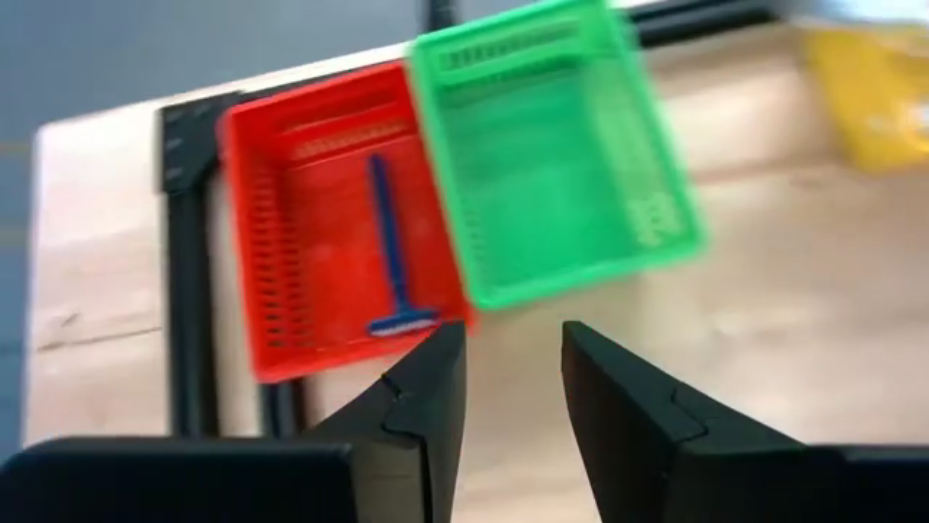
[request] Please report the distance between the fingertips and the green bin at 559,160. (in centimetres) Reply in plain English.
[reply] The green bin at 559,160 sits 20.4cm from the gripper's fingertips.
[request] How far apart sideways are the gripper tips and the red bin at 314,231, and in what direction, in centimetres? Reply in plain English.
[reply] The TCP must translate sideways to align with the red bin at 314,231, by 10.8cm to the left.
[request] How far in the gripper's pointing direction does the red bin at 314,231 lie beyond the fingertips, in centimetres? Reply in plain English.
[reply] Projected onto the approach axis, the distance from the fingertips to the red bin at 314,231 comes to 18.9cm.
